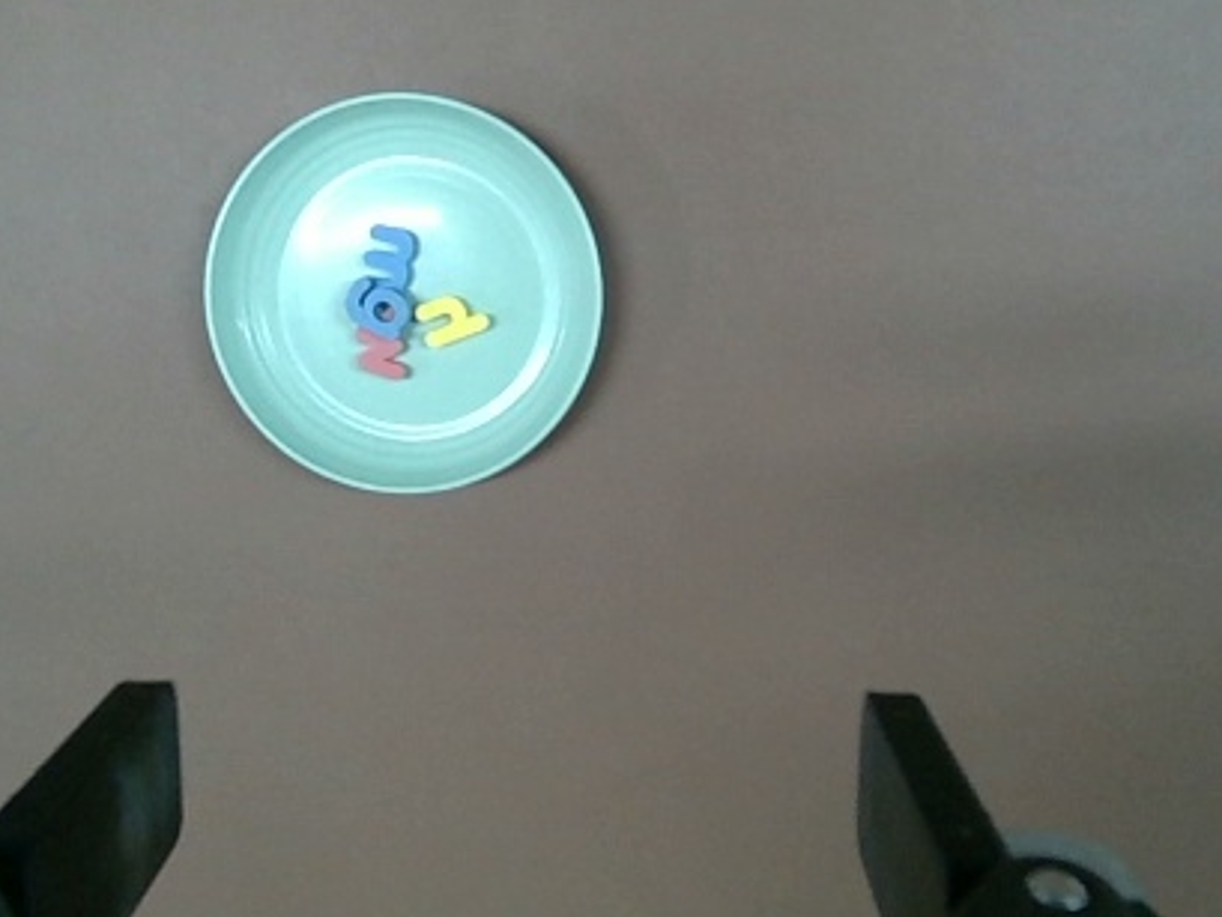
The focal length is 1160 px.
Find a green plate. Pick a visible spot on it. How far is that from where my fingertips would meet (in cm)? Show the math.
Where the fingertips would meet: at (522, 749), depth ~ 16.4 cm
Green plate: at (428, 165), depth ~ 58.8 cm
Forward = object depth - fingertip depth = 58.8 - 16.4 = 42.4 cm
Right of the fingertips ~ -7.4 cm
Down from the fingertips ~ -13.6 cm
Total distance = sqrt(forward**2 + right**2 + down**2) = sqrt(42.4**2 + (-7.4)**2 + (-13.6)**2) = 45.1 cm
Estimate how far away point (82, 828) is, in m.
0.122
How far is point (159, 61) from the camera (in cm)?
59.4
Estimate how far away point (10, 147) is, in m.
0.601
